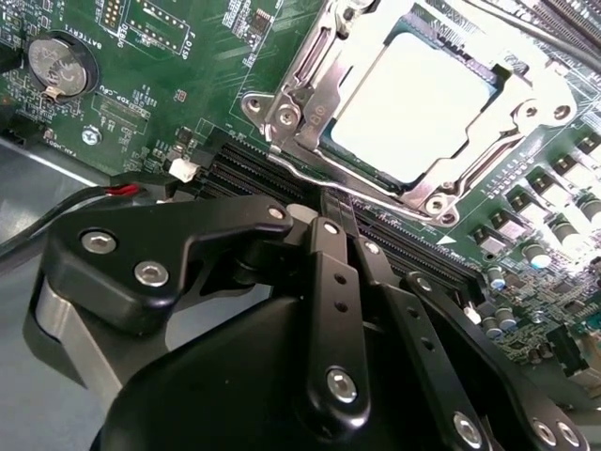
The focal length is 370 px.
The spot at pixel [264, 116] has a depth from the camera of 140 millimetres.
Looking at the spot at pixel [44, 295] and the spot at pixel [429, 300], what sits nearer the lens is the spot at pixel [44, 295].
The actual distance between the spot at pixel [429, 300] and the spot at pixel [35, 41] is close to 155 millimetres.
Relative to the spot at pixel [291, 400], the spot at pixel [35, 41] is further back by 61 millimetres.
The camera sees the spot at pixel [311, 108] at a depth of 129 millimetres.
The vector from the spot at pixel [287, 145] to the spot at pixel [311, 108] has a length of 18 millimetres.
The distance from the camera to the spot at pixel [287, 145] is 142 millimetres.
